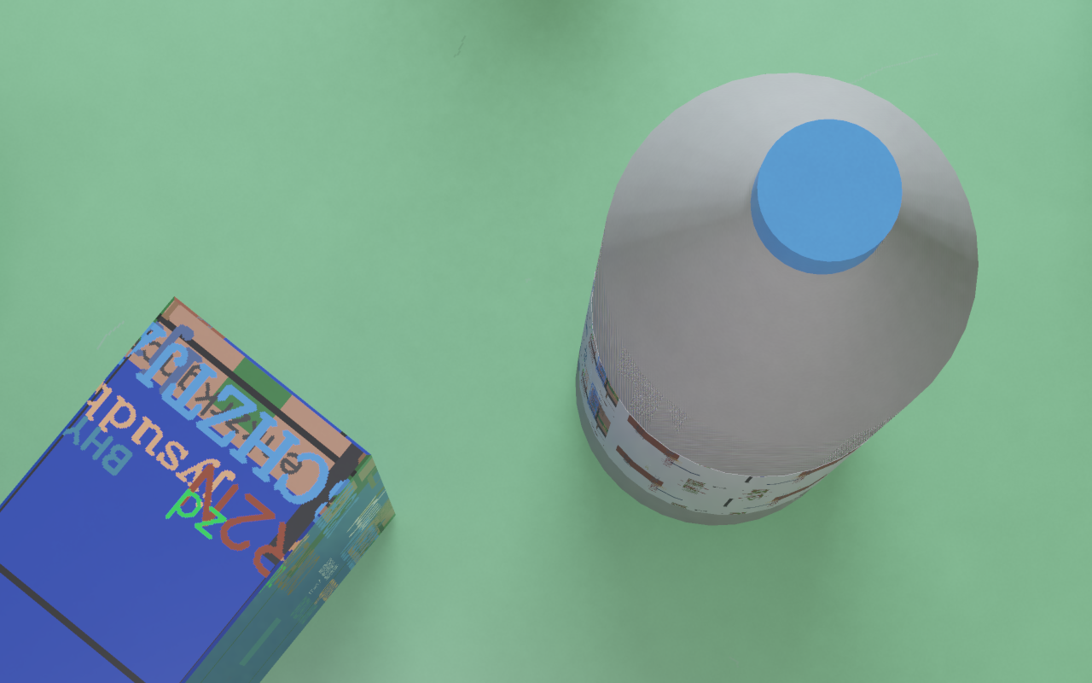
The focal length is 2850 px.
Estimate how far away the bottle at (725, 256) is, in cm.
66.6
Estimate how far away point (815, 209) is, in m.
0.588
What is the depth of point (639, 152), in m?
0.667
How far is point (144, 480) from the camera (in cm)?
70.9
